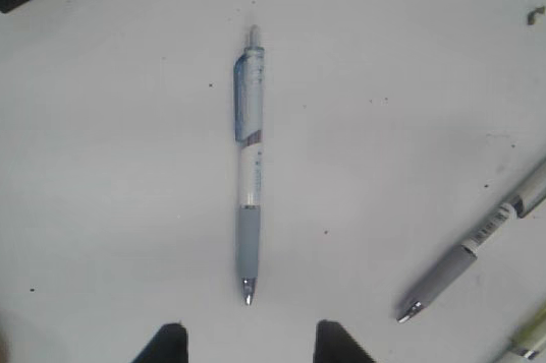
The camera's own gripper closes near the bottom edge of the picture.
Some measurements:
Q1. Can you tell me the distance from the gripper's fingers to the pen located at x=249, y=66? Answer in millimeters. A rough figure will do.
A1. approximately 185 millimeters

